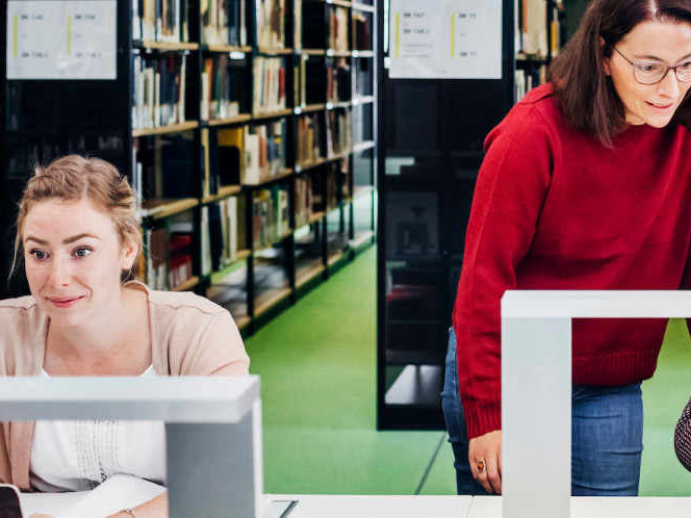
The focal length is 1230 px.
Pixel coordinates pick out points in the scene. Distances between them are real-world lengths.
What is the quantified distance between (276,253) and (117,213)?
18.7 ft

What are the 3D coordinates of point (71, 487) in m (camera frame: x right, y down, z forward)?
(-0.38, 0.32, 1.74)

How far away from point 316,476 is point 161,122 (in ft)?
6.51

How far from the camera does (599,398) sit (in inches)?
70.4

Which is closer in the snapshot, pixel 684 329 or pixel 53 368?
pixel 53 368

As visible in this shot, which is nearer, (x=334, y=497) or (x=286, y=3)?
(x=334, y=497)

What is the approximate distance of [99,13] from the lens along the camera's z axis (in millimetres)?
3735

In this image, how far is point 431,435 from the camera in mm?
4022

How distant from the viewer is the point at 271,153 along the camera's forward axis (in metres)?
6.41

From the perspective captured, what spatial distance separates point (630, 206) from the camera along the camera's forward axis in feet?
5.64

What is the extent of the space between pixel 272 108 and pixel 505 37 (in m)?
2.69

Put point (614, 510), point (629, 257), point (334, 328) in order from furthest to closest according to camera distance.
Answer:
point (334, 328) > point (629, 257) > point (614, 510)

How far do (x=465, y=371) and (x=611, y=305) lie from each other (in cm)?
74

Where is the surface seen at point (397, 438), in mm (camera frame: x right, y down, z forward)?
(167, 579, 3968)

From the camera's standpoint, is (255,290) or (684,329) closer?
(684,329)

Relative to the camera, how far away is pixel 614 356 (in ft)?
5.77

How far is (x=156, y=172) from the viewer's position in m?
5.31

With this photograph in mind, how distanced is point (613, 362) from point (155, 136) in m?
3.76

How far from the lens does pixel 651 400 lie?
167 inches

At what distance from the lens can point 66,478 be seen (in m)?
1.73

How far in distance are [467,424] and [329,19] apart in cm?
570

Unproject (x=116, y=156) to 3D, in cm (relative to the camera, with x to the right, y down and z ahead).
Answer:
(-70, -32, 387)

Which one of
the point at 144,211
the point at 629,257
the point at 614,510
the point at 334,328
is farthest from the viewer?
the point at 334,328
